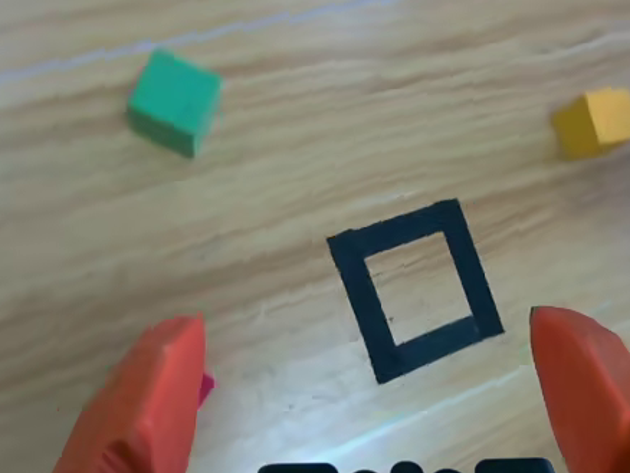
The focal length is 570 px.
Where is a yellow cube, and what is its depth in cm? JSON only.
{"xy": [594, 120], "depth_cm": 39.4}
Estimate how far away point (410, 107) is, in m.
0.402
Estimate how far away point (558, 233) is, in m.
0.422
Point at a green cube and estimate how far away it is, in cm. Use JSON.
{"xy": [174, 99], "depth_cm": 32.1}
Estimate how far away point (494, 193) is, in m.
0.412
